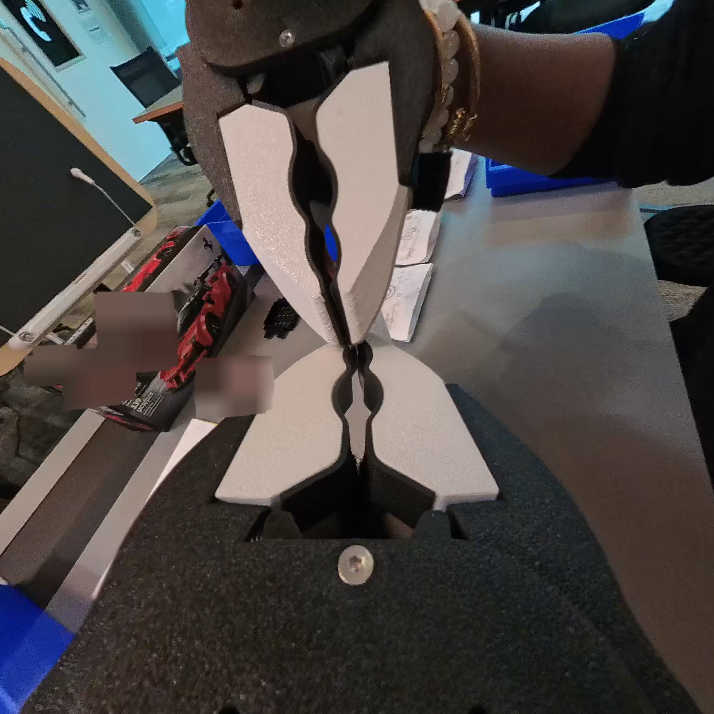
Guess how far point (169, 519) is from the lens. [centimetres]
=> 6.1 cm
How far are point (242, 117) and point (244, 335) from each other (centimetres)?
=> 40.2 cm
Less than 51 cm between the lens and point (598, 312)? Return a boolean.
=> True
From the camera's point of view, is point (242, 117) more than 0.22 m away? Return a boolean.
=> False
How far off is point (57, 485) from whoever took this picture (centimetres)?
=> 41.8 cm
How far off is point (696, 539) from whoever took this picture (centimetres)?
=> 20.4 cm
